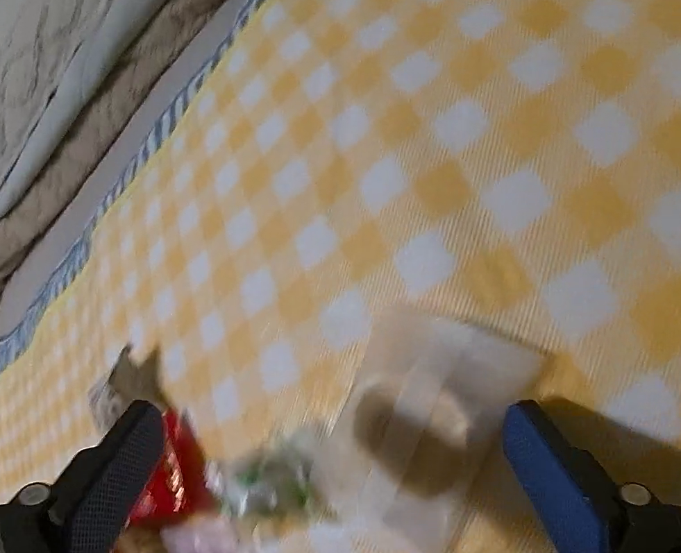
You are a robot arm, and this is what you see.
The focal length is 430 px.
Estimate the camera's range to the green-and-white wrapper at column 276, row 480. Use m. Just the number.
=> 0.14
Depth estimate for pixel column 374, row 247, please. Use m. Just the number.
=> 0.16
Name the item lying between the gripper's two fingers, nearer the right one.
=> A translucent packet with something brown inside
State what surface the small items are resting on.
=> A checked fabric cloth
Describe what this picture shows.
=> A gripper with two dark fingers is over a yellow and white checked cloth, with a translucent packet and several shiny wrapped items near its fingers.
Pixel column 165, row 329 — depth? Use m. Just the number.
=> 0.24
